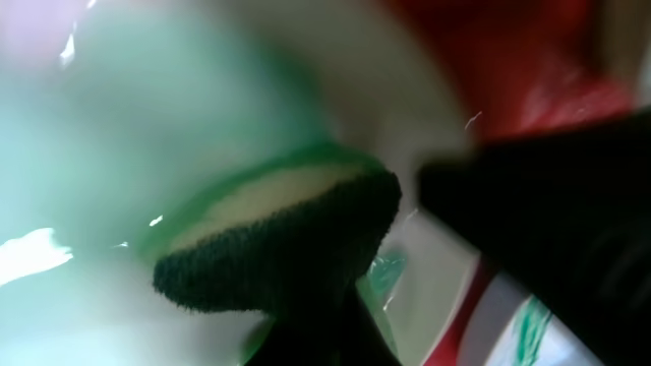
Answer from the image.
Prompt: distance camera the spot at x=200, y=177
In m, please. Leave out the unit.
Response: 0.065

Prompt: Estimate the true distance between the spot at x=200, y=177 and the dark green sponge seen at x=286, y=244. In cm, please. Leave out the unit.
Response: 2.2

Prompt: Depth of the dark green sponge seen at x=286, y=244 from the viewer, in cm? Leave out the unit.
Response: 6.5

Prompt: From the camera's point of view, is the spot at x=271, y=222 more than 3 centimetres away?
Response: Yes.

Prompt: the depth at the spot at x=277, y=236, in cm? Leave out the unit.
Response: 6.4

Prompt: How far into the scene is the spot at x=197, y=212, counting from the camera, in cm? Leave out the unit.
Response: 6.5

